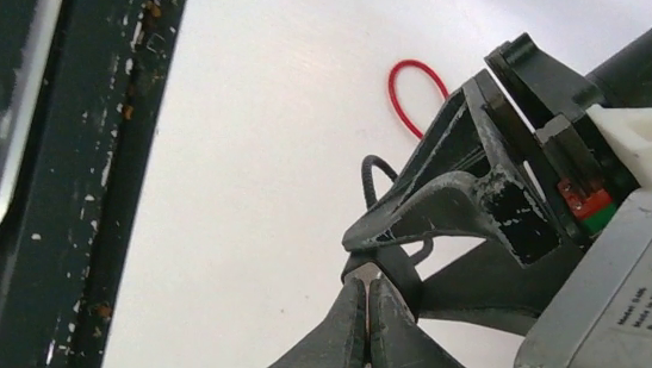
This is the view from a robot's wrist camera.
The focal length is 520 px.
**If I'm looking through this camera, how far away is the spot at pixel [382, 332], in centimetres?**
9.7 cm.

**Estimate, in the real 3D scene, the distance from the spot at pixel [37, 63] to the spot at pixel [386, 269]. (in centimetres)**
28.1 cm.

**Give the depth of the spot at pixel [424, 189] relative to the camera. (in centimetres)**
14.6 cm.

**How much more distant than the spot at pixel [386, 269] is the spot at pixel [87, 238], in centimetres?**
15.5 cm.

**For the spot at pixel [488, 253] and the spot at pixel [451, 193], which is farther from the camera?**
The spot at pixel [488, 253].

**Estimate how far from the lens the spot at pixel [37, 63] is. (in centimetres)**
34.8 cm.

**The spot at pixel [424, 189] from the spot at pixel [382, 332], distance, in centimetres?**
5.8 cm.

